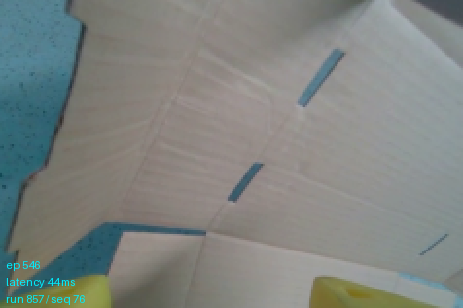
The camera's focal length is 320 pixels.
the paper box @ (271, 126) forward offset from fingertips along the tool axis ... 0.031 m.
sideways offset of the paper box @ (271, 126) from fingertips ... 0.019 m right.
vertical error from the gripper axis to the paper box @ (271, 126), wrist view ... 0.040 m up.
